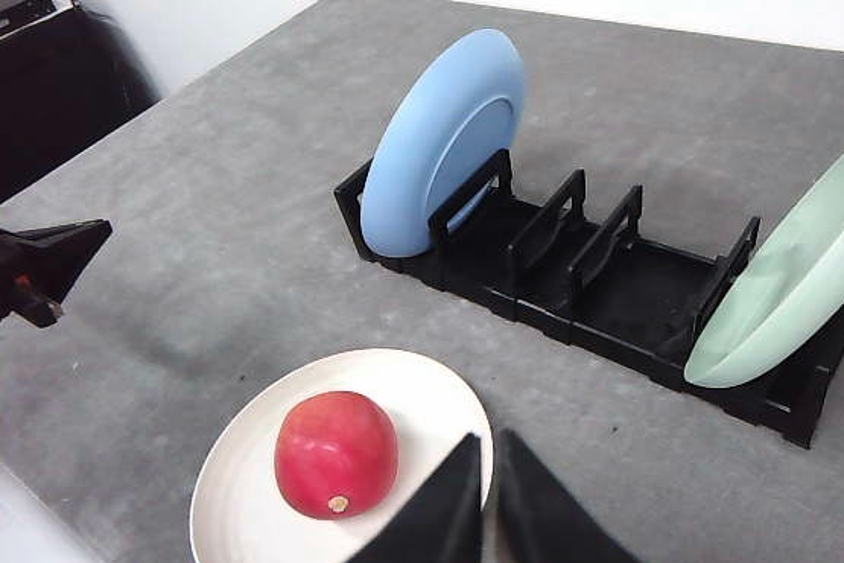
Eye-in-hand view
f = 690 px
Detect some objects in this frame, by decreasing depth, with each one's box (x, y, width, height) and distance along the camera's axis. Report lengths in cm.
blue plate: [360, 29, 165, 228], 48.9 cm
red apple: [274, 391, 124, 128], 40.7 cm

